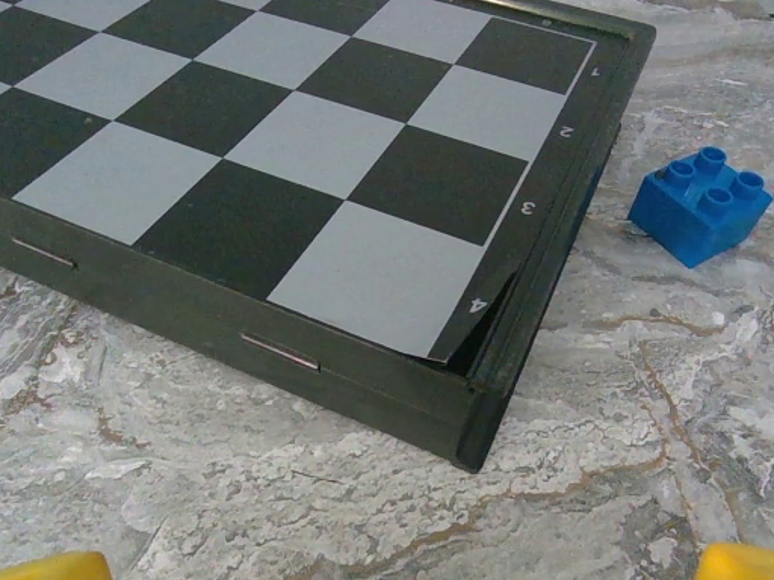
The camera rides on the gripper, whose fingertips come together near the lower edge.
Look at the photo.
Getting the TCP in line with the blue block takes 10 cm right and 3 cm up.
